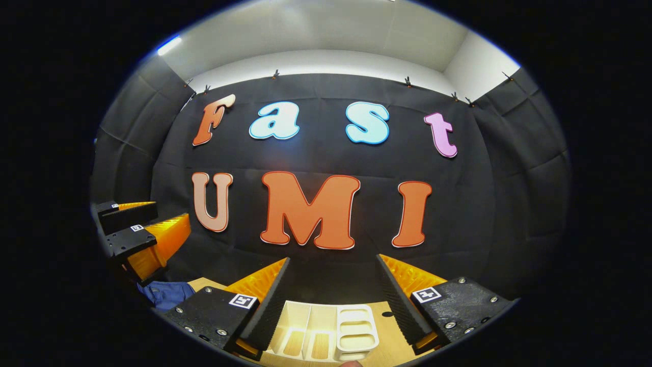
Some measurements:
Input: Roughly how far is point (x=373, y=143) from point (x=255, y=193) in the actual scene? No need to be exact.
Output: approximately 523 millimetres
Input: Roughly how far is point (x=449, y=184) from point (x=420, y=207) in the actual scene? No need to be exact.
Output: approximately 205 millimetres
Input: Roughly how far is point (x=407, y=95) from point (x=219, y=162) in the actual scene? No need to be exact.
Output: approximately 998 millimetres
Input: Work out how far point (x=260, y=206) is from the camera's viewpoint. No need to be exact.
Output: approximately 606 millimetres
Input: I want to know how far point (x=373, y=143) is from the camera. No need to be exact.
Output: approximately 614 millimetres
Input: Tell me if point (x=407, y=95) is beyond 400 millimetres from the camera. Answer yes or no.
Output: yes
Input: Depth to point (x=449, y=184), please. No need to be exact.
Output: approximately 597 millimetres
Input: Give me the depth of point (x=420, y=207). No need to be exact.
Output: approximately 587 millimetres
